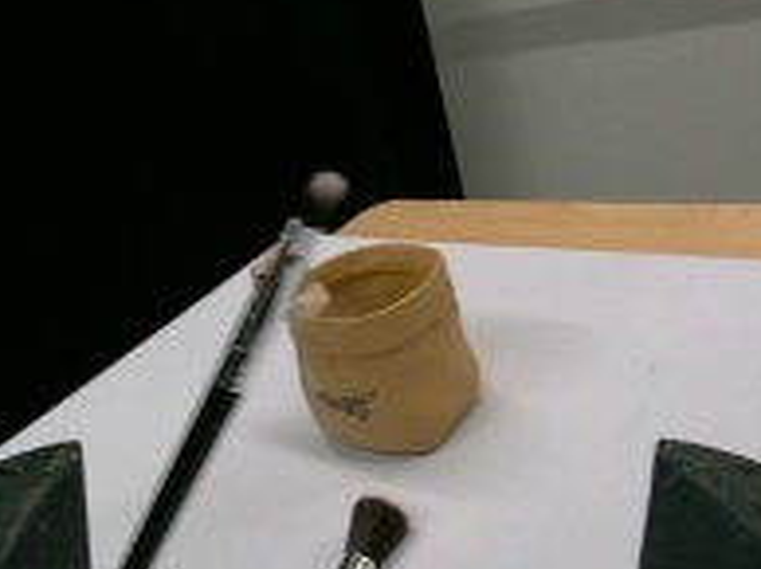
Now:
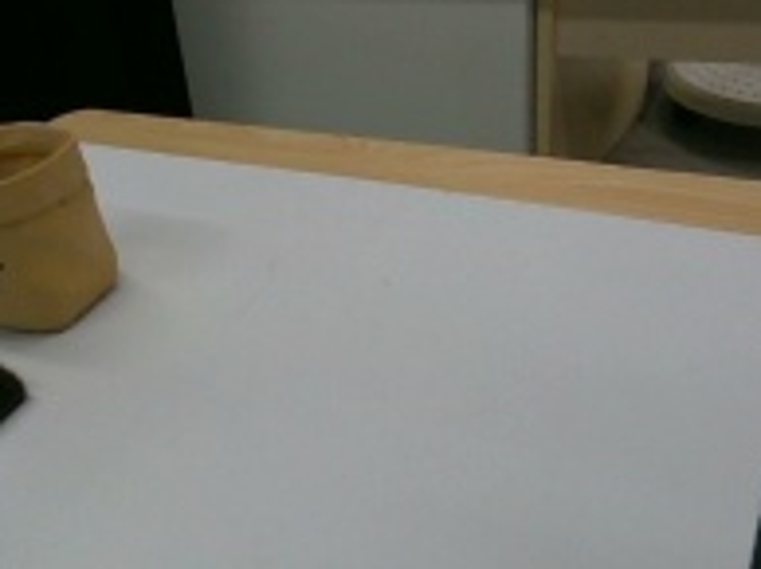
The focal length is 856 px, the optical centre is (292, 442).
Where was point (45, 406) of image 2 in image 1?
[428, 538]
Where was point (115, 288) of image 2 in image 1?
[479, 402]
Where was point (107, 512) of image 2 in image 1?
out of view
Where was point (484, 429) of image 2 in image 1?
out of view
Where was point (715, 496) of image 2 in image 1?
out of view
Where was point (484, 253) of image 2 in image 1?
out of view
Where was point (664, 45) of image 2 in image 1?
out of view
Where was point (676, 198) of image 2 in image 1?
out of view
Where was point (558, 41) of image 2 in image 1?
out of view
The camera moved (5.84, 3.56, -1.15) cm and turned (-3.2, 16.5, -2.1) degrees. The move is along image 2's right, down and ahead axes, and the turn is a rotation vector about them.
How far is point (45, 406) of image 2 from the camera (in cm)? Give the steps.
In image 1: (428, 538)
Lens distortion: small
Corrected for the turn = (428, 538) rotated by (3.2, -16.5, 2.1) degrees = (177, 490)
Parallax in x = 177 - 45 = 132 px
Pixels from centre = 177 - 292 = -115 px
Depth = (focal length * move right - pixels from centre * move ahead) / parallax = (856 * 5.84 - (-115) * (-1.15)) / 132 = (4999.04 - 132.25) / 132 = 4866.79 / 132 = 36.9 cm
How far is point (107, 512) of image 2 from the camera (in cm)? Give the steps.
In image 1: out of view, so can't triangulate
Depth ≈ 30.7 cm
